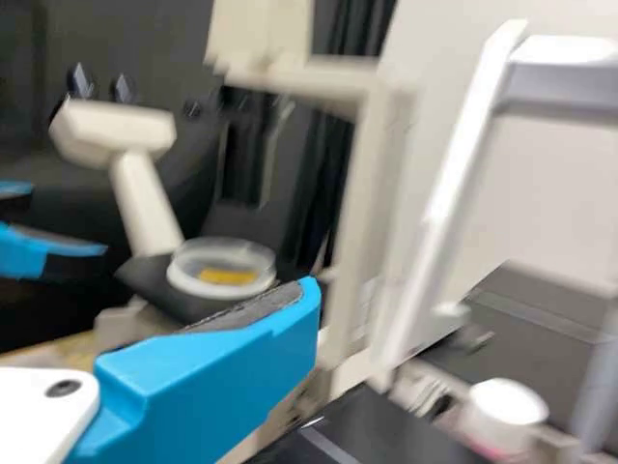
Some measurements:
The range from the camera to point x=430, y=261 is 35 cm.
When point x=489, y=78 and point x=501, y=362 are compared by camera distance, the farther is point x=501, y=362.
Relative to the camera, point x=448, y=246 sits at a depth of 37 cm.
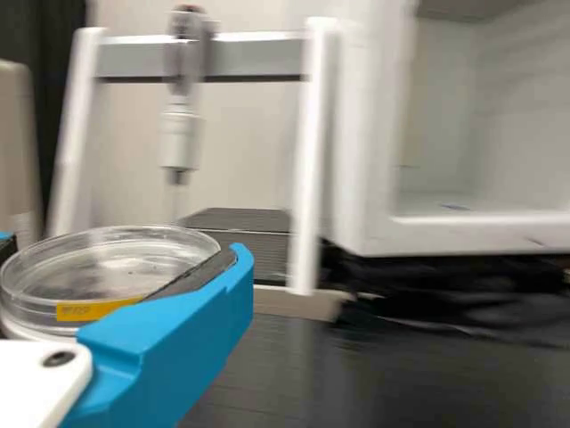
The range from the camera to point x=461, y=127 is 59 cm.
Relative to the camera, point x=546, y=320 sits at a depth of 39 cm.
